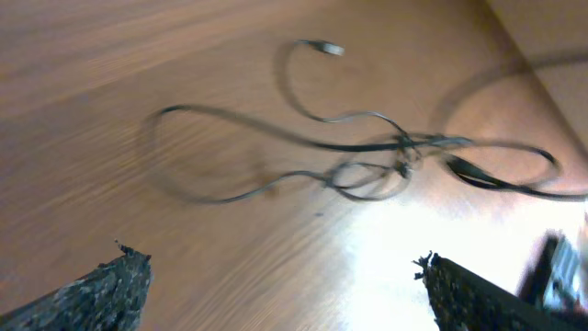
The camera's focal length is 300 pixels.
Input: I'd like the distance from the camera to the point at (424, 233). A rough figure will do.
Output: 44 cm.
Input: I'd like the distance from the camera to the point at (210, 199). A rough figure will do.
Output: 32 cm.
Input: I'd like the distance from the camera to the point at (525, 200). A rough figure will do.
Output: 58 cm.
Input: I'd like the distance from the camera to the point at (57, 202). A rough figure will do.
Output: 26 cm.
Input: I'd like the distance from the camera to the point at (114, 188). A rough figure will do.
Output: 28 cm.
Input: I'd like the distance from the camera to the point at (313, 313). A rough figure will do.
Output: 33 cm.
